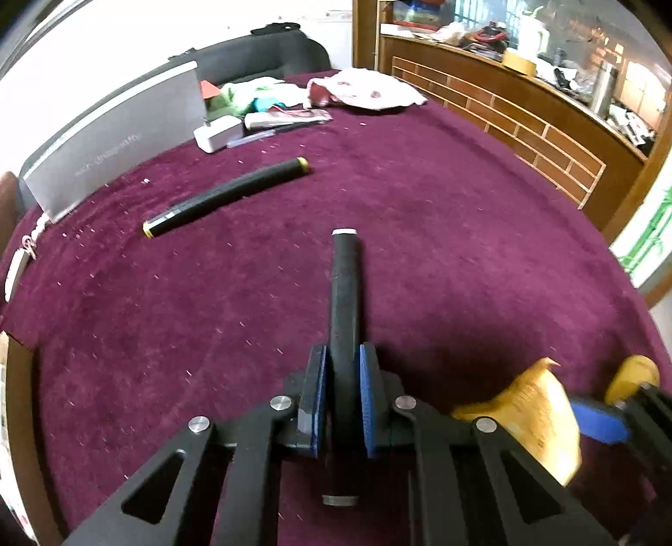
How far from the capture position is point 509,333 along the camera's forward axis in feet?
0.42

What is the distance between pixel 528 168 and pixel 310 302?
0.29 meters

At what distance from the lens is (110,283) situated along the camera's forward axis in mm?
154

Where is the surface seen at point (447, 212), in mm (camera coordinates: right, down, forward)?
(84, -47, 186)

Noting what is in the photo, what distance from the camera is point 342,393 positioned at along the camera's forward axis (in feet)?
0.34

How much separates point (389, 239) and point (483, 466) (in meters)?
0.14

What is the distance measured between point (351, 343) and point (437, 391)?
0.05 m

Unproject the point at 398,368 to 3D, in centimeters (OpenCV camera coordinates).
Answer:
(3.0, 4.6, 12.2)

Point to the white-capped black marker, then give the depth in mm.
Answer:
[346,291], 134 mm

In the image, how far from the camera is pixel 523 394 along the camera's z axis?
85 millimetres

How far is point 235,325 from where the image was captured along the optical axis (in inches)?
5.35

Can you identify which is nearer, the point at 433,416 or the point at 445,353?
the point at 433,416

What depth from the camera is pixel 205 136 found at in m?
0.24

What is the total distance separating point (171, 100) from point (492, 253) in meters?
0.36

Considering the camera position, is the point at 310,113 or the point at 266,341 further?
the point at 310,113

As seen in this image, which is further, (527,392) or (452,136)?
(452,136)

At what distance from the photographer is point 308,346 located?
0.13 meters

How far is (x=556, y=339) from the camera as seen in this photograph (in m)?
0.12
